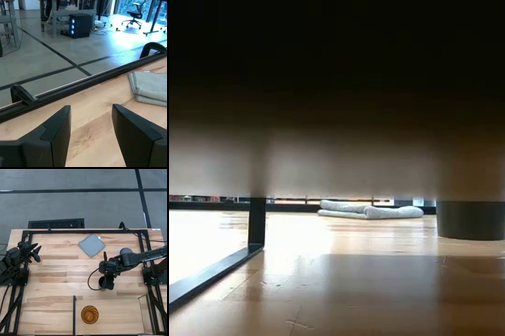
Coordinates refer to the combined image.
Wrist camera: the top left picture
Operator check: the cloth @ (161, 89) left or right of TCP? For the cloth @ (161, 89), it's right.
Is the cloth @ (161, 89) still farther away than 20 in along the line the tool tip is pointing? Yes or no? No
